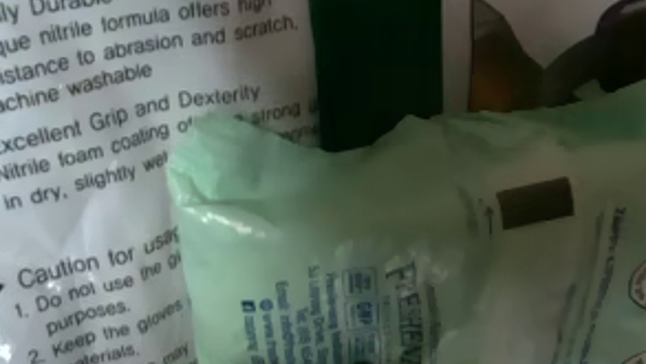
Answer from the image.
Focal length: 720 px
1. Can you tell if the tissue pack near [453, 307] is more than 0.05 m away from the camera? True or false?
true
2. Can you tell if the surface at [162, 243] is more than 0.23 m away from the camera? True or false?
false
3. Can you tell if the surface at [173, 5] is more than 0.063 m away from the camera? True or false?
true
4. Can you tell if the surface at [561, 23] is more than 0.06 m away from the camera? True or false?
true
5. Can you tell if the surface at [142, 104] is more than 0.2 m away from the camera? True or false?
false
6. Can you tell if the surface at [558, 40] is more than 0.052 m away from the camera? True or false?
true
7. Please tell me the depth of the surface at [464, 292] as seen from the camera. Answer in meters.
0.094 m
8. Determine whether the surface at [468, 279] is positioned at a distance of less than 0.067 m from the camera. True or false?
false
